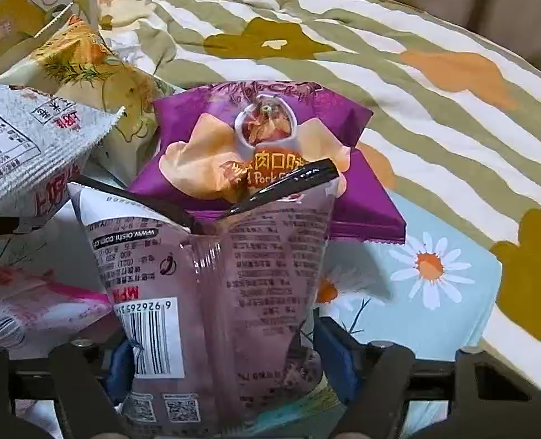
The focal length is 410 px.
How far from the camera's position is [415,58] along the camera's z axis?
778mm

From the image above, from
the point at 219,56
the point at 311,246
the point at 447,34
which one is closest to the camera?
the point at 311,246

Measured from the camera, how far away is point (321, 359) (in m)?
0.11

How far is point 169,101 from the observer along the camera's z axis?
0.682 feet

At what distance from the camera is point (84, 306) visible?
0.526ft

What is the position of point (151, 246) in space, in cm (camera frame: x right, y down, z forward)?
(-3.2, 0.7, 10.8)

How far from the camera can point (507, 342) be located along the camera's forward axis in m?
0.39

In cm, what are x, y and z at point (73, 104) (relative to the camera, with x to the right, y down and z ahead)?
(-9.3, -5.6, 17.6)

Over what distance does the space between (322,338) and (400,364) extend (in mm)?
31

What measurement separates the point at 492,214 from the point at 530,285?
11.7 cm

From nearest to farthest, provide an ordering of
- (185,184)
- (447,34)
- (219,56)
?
(185,184) < (219,56) < (447,34)

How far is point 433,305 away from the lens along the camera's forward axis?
0.21 meters

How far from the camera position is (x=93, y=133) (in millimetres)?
174

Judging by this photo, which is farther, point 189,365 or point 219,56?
point 219,56

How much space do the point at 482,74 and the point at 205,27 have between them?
1.959 feet

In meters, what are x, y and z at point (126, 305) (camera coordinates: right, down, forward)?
(-0.038, 0.023, 0.104)

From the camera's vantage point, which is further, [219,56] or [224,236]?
[219,56]

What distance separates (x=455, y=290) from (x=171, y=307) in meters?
0.17

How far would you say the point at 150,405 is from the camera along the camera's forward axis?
0.10 m

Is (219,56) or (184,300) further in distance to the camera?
(219,56)

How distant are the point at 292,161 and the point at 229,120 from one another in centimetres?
3.6

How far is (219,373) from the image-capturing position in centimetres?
10.2

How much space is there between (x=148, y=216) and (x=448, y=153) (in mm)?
584
